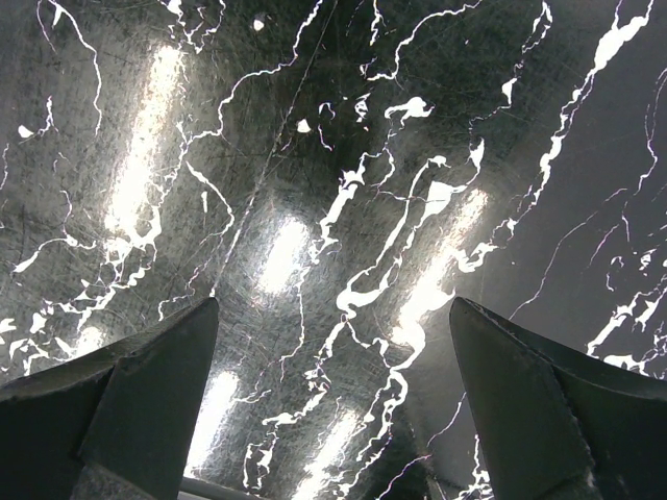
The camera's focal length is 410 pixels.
Q1. Is the spot at (83,22) more than 100 mm from where the picture was taken?
A1. yep

Q2. what depth is the spot at (314,157) at
A2. 209 mm

Q3. What distance is the spot at (492,33) from the camera at?
A3. 190 mm

Q4. Could you estimate how far the spot at (373,372) is from the camera?
A4. 262 mm

Q5. i need the depth for the spot at (608,419)
A5. 64 mm

Q6. Tell me if the spot at (632,201) is farther away than the spot at (64,373).
A6. yep

Q7. how far away is the spot at (83,22) from the spot at (492,33)
A7. 187 mm

